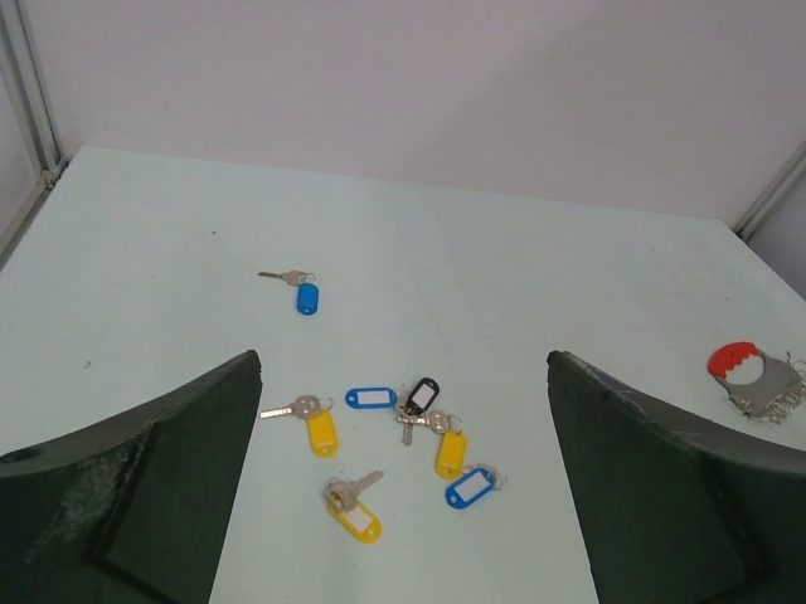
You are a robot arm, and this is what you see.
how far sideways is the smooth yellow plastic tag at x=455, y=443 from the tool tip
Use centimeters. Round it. right by 5
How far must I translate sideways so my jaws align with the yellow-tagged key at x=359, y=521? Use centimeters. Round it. left by 3
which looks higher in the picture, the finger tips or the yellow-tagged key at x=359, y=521 the finger tips
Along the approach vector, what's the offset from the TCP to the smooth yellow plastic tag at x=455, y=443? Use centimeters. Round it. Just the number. 10
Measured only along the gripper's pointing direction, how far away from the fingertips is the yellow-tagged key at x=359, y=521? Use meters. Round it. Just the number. 0.03
